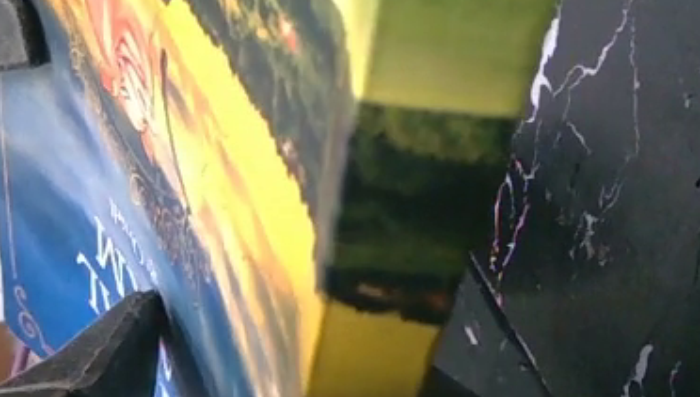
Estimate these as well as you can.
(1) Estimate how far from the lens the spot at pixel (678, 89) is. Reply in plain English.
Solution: From the viewpoint of this photo, the spot at pixel (678, 89) is 0.207 m away.
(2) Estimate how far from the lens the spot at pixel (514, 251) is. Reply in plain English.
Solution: From the viewpoint of this photo, the spot at pixel (514, 251) is 0.288 m away.
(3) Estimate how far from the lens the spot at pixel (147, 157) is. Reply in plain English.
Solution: From the viewpoint of this photo, the spot at pixel (147, 157) is 0.121 m away.
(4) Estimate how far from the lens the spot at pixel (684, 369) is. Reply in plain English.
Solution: From the viewpoint of this photo, the spot at pixel (684, 369) is 0.200 m away.
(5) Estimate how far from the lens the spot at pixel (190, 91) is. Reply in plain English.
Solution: From the viewpoint of this photo, the spot at pixel (190, 91) is 0.096 m away.
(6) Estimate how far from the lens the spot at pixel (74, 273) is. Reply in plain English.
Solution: From the viewpoint of this photo, the spot at pixel (74, 273) is 0.188 m away.
